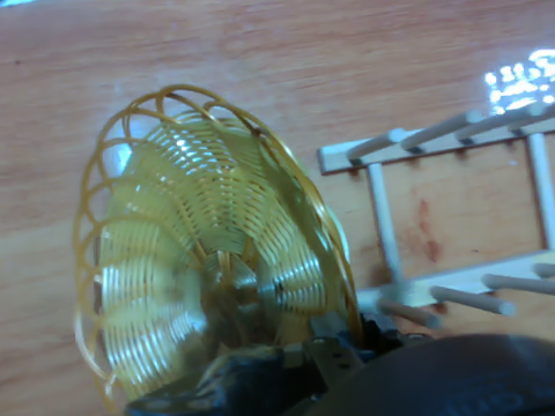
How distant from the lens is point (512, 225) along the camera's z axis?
432 millimetres

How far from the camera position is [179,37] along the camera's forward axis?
1.296ft

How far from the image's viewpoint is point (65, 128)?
38.1cm

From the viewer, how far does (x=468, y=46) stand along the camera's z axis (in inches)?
16.86

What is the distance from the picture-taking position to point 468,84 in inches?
16.86

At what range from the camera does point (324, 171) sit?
0.40 m

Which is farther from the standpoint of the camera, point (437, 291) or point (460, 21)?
point (460, 21)

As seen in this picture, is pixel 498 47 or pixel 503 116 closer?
pixel 503 116

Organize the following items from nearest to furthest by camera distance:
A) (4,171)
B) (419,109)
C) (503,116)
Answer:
(503,116), (4,171), (419,109)

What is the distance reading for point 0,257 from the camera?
372 mm

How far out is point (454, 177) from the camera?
1.394 feet

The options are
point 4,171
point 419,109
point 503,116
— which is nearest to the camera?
point 503,116

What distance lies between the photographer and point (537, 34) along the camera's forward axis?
0.44m

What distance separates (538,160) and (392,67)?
13.5cm

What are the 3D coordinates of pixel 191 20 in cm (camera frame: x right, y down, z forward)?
(-6.5, -14.2, 39.6)

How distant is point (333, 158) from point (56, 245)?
8.39 inches

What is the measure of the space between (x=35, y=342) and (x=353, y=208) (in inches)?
10.12

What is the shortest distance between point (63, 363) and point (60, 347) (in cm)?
1.2

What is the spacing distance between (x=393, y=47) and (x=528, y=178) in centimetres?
15.2

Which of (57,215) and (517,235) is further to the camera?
(517,235)

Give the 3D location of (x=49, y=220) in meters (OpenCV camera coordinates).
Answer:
(-0.166, 0.009, 0.377)

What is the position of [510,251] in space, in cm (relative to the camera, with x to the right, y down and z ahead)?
(18.8, 3.5, 43.1)
